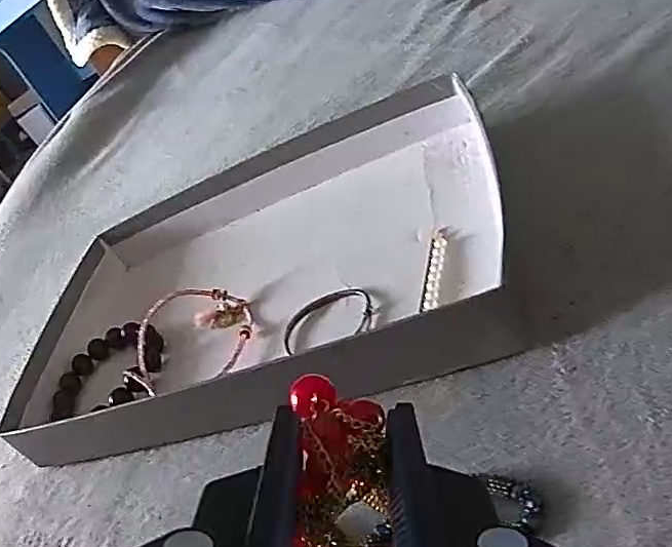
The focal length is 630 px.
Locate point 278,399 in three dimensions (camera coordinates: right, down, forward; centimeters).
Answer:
(-2.5, 5.4, 26.6)

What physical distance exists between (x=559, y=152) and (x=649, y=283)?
113 millimetres

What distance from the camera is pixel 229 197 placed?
0.42 meters

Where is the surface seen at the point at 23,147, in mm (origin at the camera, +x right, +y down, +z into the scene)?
(-1129, -455, 2055)

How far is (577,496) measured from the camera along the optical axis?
18.5 cm

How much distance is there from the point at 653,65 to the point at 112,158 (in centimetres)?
57.6

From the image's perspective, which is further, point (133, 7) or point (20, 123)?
point (20, 123)

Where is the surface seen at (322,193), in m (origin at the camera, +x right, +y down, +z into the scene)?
(-0.008, -0.051, 0.399)

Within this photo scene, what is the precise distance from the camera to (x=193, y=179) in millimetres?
537

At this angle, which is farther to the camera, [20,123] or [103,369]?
[20,123]

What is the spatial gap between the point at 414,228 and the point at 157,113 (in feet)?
1.69

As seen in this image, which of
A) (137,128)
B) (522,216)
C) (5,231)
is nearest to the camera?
(522,216)

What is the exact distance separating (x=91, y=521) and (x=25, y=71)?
6.096ft

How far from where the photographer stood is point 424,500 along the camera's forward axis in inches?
3.23

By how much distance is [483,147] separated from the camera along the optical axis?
304 mm

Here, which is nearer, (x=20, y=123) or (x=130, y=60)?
(x=130, y=60)

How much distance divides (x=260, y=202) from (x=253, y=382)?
0.624ft

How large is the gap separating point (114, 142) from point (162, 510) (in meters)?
0.58

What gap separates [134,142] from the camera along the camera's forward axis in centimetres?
69.8

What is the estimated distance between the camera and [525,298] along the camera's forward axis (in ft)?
0.85

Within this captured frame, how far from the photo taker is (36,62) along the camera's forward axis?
1.78m

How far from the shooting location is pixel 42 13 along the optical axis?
1.81 m

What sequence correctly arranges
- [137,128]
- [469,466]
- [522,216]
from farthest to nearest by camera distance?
[137,128] → [522,216] → [469,466]
